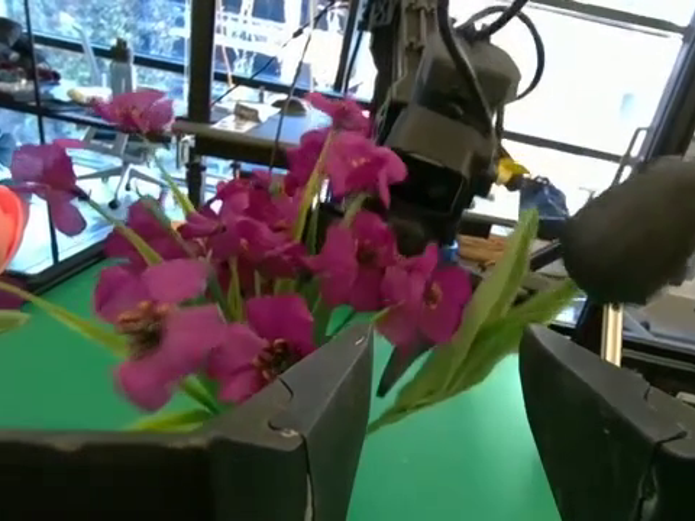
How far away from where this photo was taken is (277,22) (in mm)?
3113

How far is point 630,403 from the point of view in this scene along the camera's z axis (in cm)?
6.3

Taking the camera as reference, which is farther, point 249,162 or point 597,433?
point 249,162

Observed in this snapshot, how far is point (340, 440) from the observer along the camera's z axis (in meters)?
0.08

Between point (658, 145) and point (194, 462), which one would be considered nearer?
point (194, 462)

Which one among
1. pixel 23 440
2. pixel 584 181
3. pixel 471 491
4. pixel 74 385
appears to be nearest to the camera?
pixel 23 440

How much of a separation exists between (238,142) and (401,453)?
2.548ft

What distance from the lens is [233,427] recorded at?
0.06m

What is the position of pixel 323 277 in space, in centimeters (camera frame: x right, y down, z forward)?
(-0.9, 0.6, 18.3)

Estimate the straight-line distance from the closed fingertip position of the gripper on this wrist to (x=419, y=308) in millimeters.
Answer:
68

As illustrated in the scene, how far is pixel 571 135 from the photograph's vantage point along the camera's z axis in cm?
321.7

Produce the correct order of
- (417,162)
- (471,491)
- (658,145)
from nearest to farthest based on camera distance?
(417,162) < (471,491) < (658,145)

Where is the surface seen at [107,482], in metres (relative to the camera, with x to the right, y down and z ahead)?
(-0.018, 0.017, 0.037)

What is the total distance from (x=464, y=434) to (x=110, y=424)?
1.138 ft

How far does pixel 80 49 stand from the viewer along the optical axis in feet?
11.12

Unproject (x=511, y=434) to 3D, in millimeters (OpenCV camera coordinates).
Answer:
(183, 195, 503)

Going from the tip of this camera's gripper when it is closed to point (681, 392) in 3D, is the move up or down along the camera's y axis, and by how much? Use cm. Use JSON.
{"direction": "down", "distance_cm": 18.2}

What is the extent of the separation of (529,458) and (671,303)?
331.9 cm

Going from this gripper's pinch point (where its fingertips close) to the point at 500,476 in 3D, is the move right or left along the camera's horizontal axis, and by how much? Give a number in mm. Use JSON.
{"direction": "right", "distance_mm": 130}

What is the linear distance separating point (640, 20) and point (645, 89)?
0.43 m

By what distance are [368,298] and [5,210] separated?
0.386 ft

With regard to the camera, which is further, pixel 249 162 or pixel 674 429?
pixel 249 162

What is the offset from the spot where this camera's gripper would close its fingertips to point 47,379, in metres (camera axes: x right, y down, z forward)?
(-0.316, 0.098, 0.383)

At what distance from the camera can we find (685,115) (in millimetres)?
528

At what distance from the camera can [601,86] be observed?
307.9 centimetres

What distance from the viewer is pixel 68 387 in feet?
1.59

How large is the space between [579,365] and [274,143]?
1.00 meters
